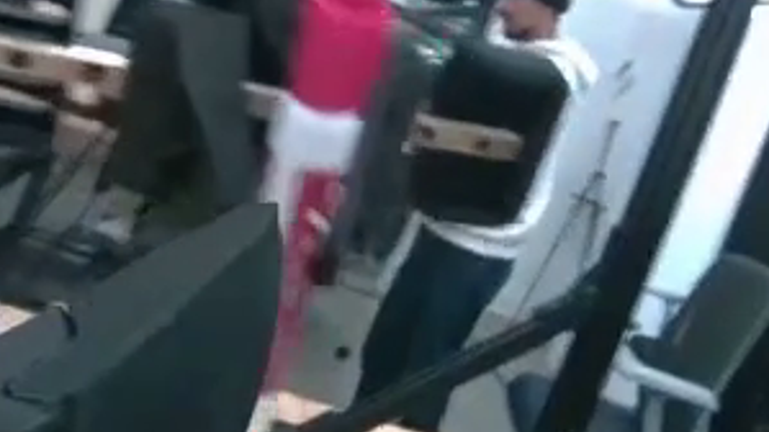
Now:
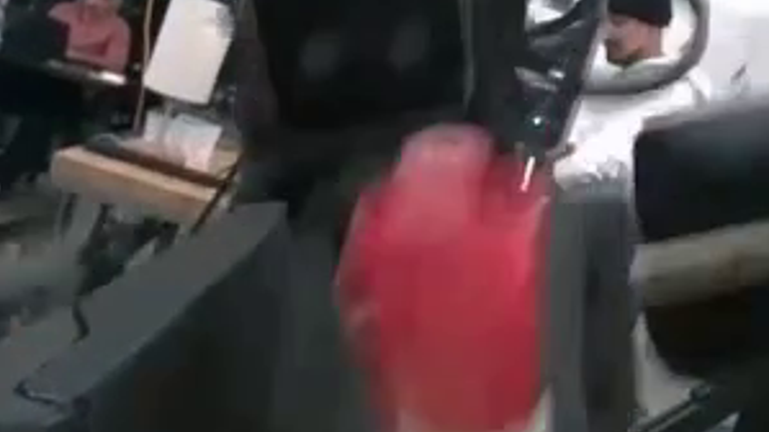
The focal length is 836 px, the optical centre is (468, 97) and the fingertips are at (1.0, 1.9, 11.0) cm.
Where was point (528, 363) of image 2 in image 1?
[367, 92]
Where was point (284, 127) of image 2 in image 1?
out of view
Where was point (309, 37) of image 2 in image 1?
out of view
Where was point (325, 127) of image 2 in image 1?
out of view
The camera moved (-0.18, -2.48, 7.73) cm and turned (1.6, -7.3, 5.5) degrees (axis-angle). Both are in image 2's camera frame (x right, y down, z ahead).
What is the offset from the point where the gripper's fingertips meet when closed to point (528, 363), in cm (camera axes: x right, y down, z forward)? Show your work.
Match in image 1: (367, 92)
Lens distortion: small
Corrected for the turn = (367, 92) rotated by (-1.6, 7.3, -5.5) degrees = (475, 120)
Parallax in y = 120 − 363 = -243 px
Pixels from centre = 120 − 97 = 23 px
Depth = (focal length × move down − pixels from centre × move ahead) ÷ parallax = (836 × (-2.48) − 23 × 7.73) ÷ (-243) = (-2073.28 − 177.79) ÷ (-243) = -2251.07 ÷ (-243) = 9.3 cm
Right of the camera = (x − centre x) × depth ÷ focal length = (528 − 468) × 9.3 ÷ 836 = 0.7 cm
Down from the camera = (y − centre y) × depth ÷ focal length = (363 − 97) × 9.3 ÷ 836 = 3.0 cm
From the fingertips = (right, down, depth) − fingertips = (0.7, 3.0, 9.3) − (1.0, 1.9, 11.0) = (-0.3, 1.1, -1.7) cm
Is that point where the fingertips would close? yes
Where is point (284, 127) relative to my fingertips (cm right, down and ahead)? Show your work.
Match in image 1: out of view, so can't triangulate
Depth ≈ 18.1 cm
Right of the camera = (x − centre x) × depth ÷ focal length = (284 − 468) × 18.1 ÷ 836 = -4.0 cm
Down from the camera = (y − centre y) × depth ÷ focal length = (127 − 97) × 18.1 ÷ 836 = 0.6 cm
From the fingertips = (right, down, depth) − fingertips = (-4.0, 0.6, 18.1) − (1.0, 1.9, 11.0) = (-5.0, -1.3, 7.1) cm
Is that point where the fingertips would close? no
